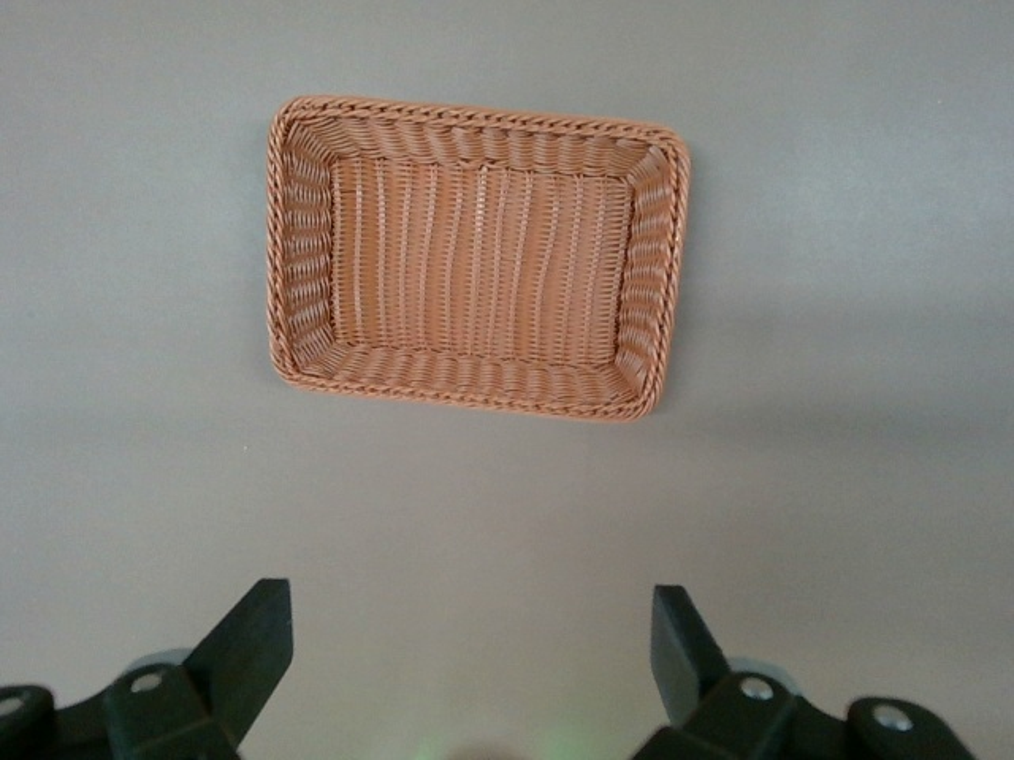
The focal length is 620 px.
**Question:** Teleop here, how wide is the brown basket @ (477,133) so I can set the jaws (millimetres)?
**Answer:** 243 mm

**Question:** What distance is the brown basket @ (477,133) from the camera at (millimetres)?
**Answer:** 505 mm

